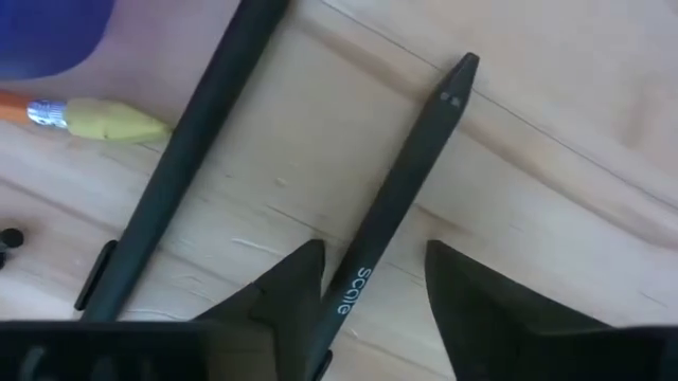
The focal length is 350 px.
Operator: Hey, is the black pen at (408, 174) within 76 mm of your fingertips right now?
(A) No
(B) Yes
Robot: B
